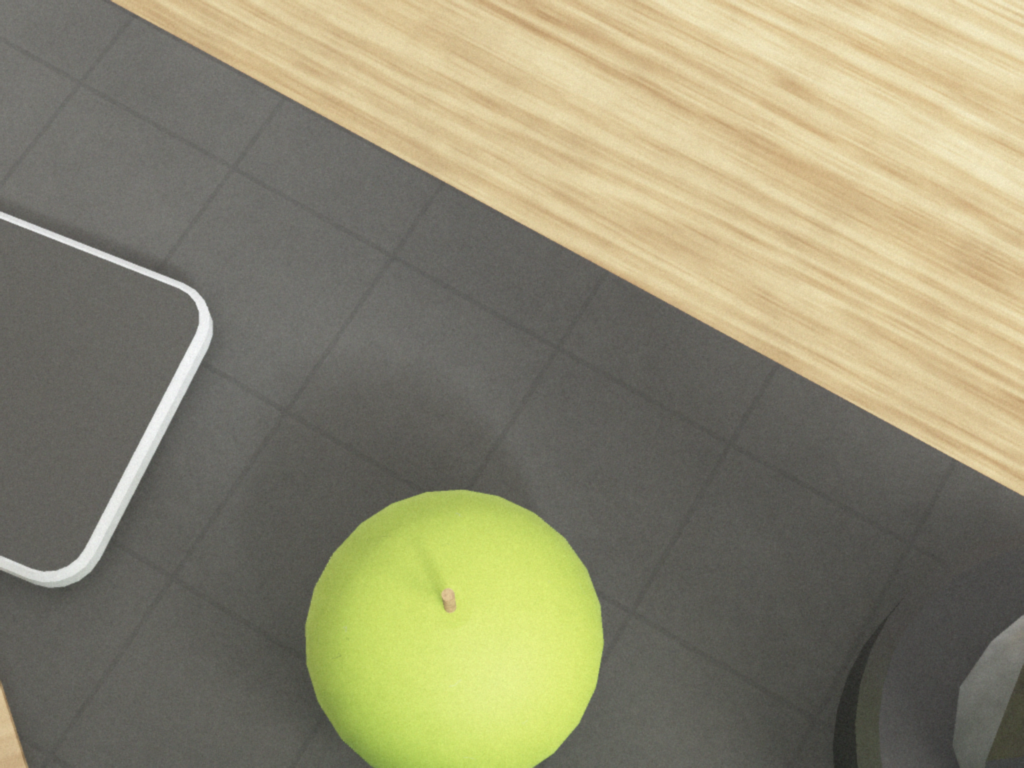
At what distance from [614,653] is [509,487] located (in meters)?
0.046

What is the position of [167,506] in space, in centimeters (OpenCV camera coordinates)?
(-8.0, 2.8, 40.7)

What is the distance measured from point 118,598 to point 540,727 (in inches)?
4.35

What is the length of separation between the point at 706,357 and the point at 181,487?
128 millimetres

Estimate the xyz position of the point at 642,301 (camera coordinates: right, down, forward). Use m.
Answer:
(0.032, -0.020, 0.425)

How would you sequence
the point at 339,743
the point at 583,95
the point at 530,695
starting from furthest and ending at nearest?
the point at 583,95, the point at 339,743, the point at 530,695

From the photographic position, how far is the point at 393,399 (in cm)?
41.6

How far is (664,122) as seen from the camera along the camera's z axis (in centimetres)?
120.1

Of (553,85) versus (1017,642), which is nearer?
(1017,642)

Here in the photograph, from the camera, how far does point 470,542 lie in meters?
0.347

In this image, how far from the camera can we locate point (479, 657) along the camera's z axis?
33.8 centimetres

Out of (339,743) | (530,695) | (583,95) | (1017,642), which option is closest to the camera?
(1017,642)

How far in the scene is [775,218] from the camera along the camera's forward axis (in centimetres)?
117.6

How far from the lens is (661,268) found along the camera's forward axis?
116.3cm

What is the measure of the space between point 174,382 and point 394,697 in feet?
0.349

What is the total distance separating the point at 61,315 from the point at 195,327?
0.104 ft

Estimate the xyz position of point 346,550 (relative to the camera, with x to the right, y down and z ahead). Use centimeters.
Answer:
(-3.4, 3.4, 35.7)

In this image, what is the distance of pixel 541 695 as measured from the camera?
0.344 metres

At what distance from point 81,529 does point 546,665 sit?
117mm

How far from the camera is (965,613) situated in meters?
0.362

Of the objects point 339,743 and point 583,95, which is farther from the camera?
point 583,95

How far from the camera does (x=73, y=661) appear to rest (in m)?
0.394
